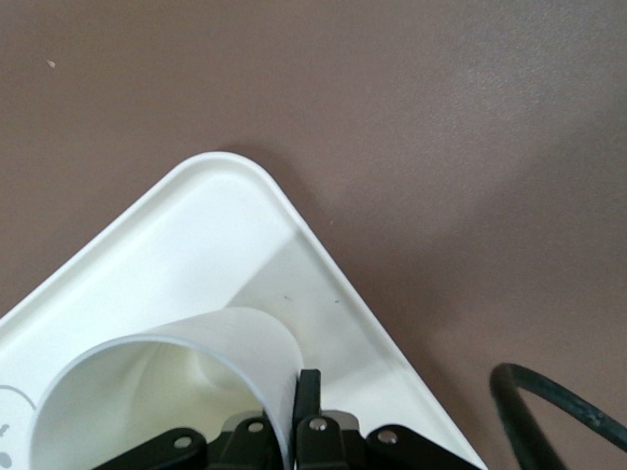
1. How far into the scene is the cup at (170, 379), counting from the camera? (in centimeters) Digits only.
18.7
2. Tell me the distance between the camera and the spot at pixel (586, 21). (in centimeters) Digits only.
16.8
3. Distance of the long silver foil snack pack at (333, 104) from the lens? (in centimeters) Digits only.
Can't see any long silver foil snack pack.
